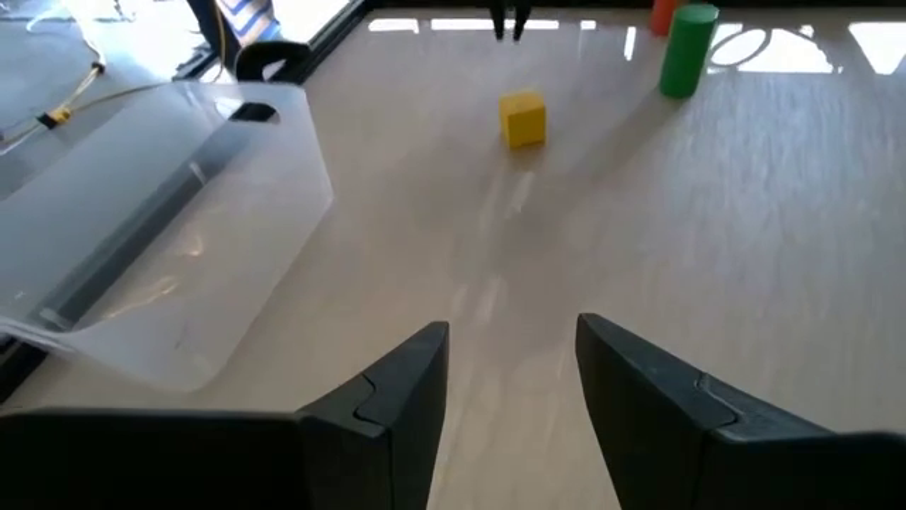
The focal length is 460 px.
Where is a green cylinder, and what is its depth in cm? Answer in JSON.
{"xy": [694, 23], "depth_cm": 33.5}
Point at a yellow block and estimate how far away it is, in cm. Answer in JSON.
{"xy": [524, 118], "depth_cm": 34.4}
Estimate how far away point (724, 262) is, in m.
0.269
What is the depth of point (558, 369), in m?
0.242
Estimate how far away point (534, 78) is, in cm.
42.3
